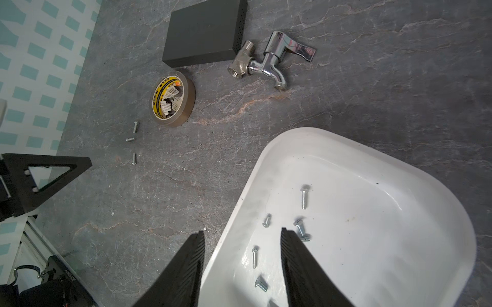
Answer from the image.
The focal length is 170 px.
In the wrist camera, up or down from the end effector centerline, how far is the black case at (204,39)? Reply in plain English. -> Target offset 11.3 cm up.
In the wrist camera, up or down from the end effector centerline, how far is the tape roll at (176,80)? Reply in plain English. -> Target offset 4.9 cm up.
In the wrist camera, up or down from the end effector centerline, how far is the slim screw at (255,250)? Reply in plain English. -> Target offset 12.6 cm down.
What is the lateral distance, with direction, from the gripper tips to the tape roll? Reply in plain English. -> 12.9 cm left, more or less.
The slim screw at (255,250) is how far from the camera? Reply in plain English. -> 22.8 cm, roughly.
You're trying to reach the slim screw at (255,250). Move left or right? Reply in plain English. -> The slim screw at (255,250)? right.
